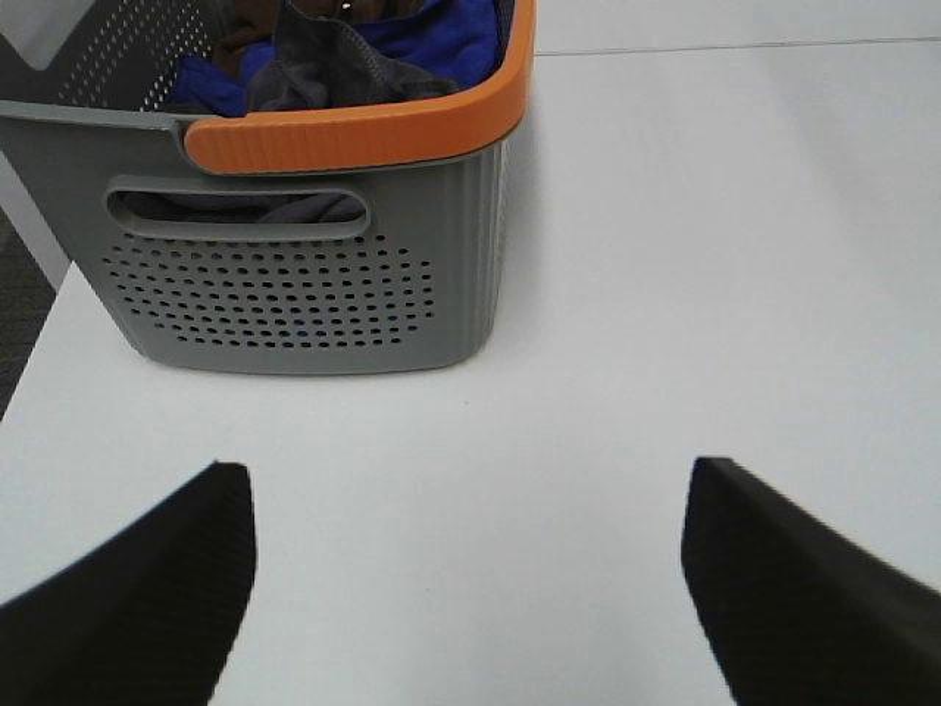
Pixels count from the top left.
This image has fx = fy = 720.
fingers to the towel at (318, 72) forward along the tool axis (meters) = 0.396
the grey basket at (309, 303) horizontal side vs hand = left
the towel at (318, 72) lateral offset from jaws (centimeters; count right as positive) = -9.1
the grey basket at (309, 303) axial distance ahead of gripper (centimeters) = 26.1
